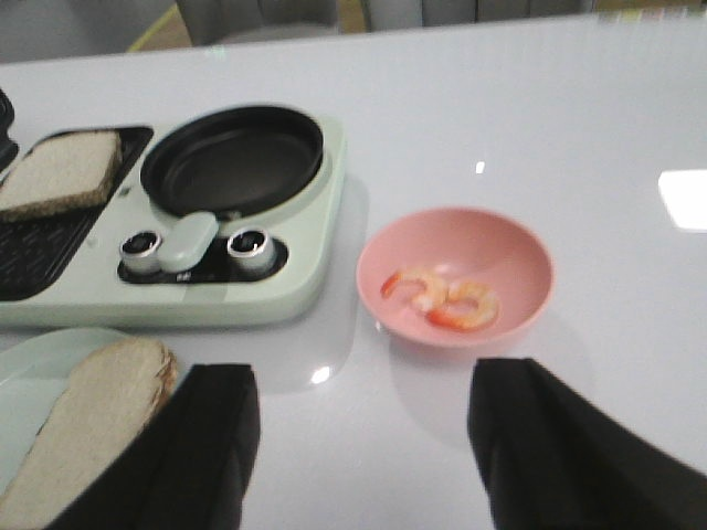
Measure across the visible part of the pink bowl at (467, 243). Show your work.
Physical size ≈ 12.8 cm
Edges: (358, 263), (550, 293)
Size in pixels = √((550 − 358)² + (293 − 263)²) = 194 px
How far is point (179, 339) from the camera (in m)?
0.437
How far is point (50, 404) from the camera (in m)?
0.406
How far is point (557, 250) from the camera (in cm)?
44.2
